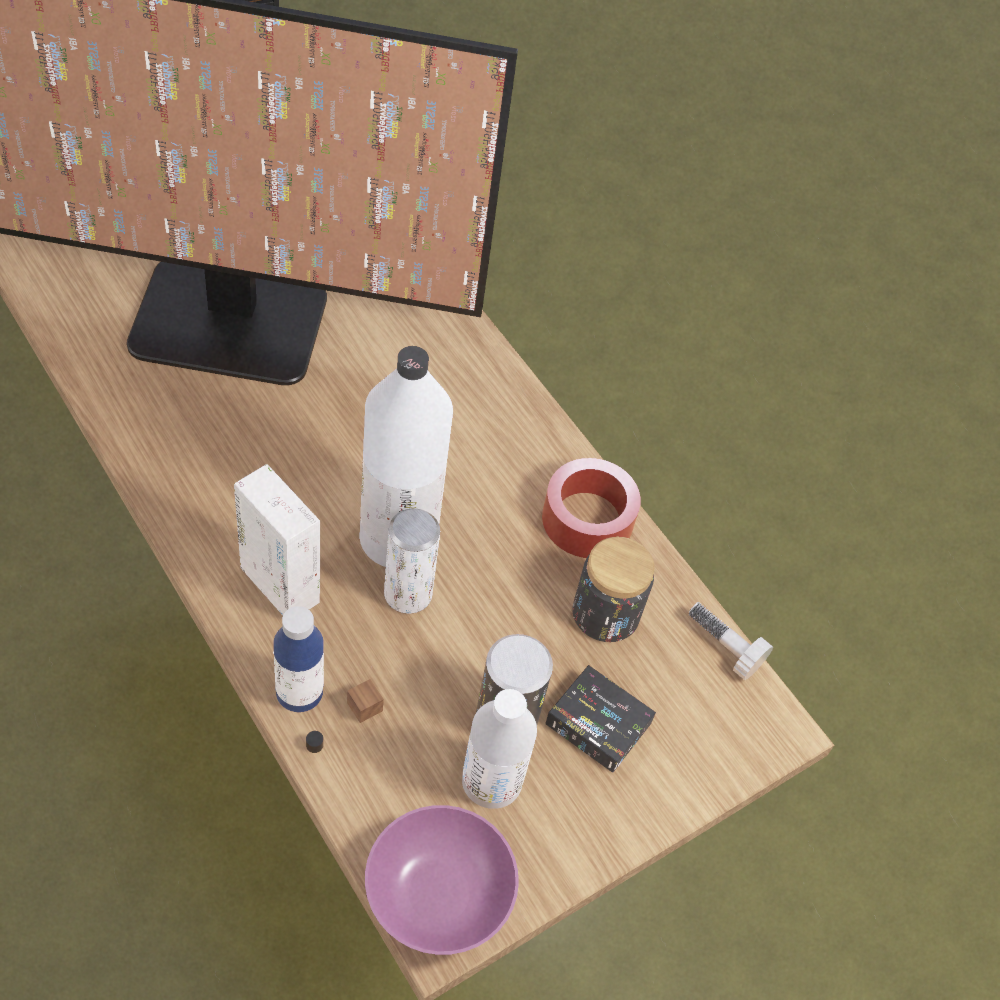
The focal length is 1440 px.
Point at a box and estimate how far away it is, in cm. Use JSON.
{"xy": [278, 540], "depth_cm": 144.4}
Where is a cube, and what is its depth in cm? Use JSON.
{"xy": [365, 700], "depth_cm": 148.4}
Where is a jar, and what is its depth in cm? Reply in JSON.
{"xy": [613, 589], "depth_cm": 149.9}
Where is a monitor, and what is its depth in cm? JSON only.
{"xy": [252, 165], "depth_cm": 156.8}
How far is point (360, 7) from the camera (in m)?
3.382
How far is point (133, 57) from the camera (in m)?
1.471
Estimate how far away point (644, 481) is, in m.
2.675
